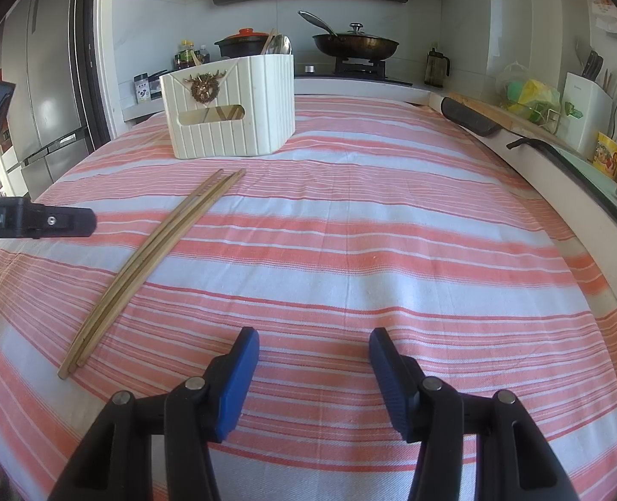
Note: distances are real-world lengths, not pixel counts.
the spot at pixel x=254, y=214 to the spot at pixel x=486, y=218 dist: 0.21 m.
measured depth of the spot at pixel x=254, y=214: 0.21 m.
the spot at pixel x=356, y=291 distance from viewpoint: 0.15 m.
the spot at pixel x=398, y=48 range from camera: 0.92 m.
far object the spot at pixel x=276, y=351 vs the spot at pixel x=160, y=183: The spot at pixel x=160, y=183.
